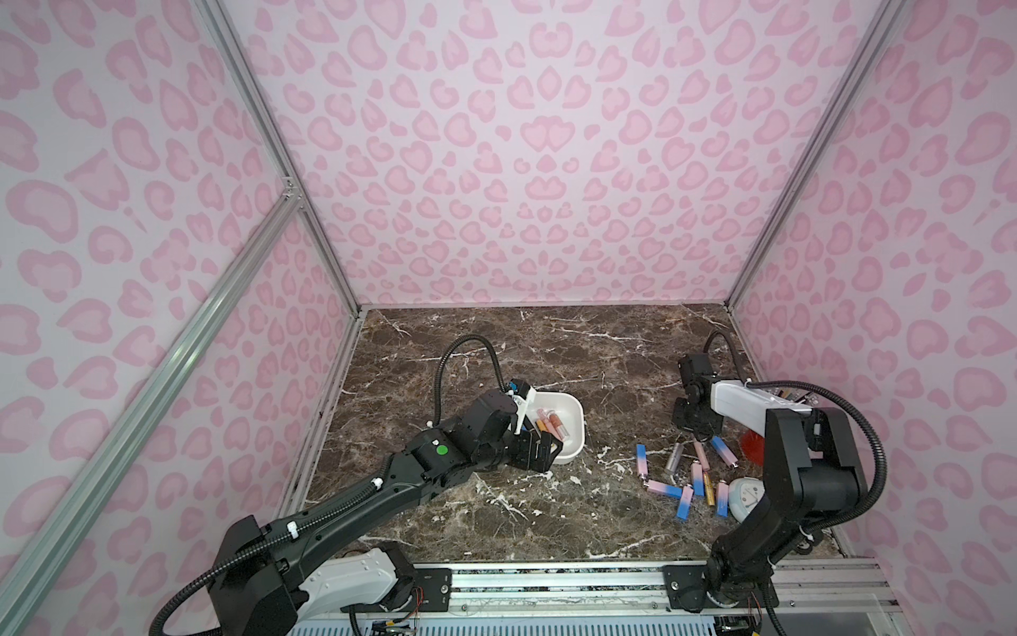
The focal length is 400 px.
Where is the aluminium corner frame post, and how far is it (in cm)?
(274, 134), 85.0 cm
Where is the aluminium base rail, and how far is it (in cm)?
(794, 588), 76.0 cm
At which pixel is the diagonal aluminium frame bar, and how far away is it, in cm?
(213, 308), 68.8 cm
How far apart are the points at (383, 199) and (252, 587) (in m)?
0.864
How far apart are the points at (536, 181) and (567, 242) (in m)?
0.197
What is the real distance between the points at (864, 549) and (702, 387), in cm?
51.1
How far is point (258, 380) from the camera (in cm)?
85.4
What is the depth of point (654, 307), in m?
1.233
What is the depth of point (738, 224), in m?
1.072
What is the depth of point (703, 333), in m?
1.171
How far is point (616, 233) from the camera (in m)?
1.089
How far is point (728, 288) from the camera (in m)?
1.259
